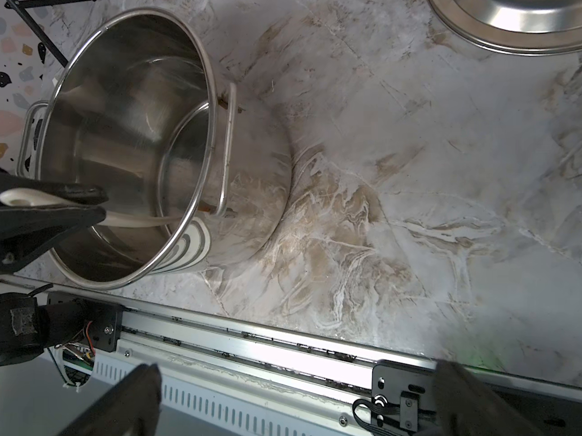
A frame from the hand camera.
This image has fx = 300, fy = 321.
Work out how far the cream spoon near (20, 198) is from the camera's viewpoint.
6.9 in

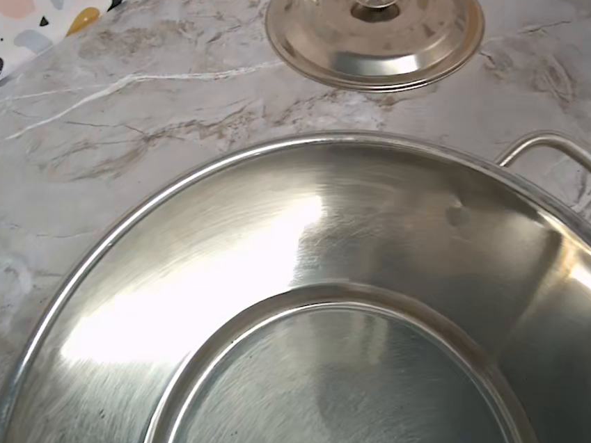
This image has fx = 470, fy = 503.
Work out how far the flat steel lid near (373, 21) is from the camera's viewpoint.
21.2 in

